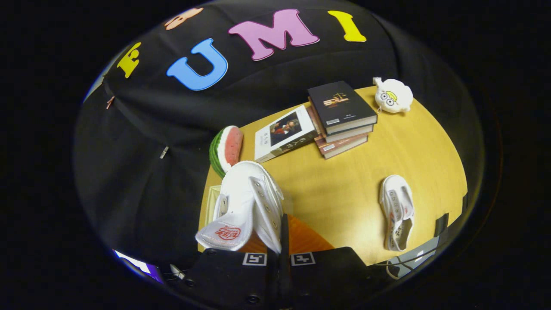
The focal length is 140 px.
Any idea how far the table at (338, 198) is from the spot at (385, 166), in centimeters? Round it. Around 18 centimeters.
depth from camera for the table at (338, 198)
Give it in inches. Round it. Roughly 14 inches from the viewpoint.
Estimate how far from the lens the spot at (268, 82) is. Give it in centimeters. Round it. It's about 63 centimeters away.
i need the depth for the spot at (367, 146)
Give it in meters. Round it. Maybe 0.40 meters.
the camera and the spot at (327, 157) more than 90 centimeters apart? No
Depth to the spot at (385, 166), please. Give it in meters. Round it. The depth is 0.34 meters.
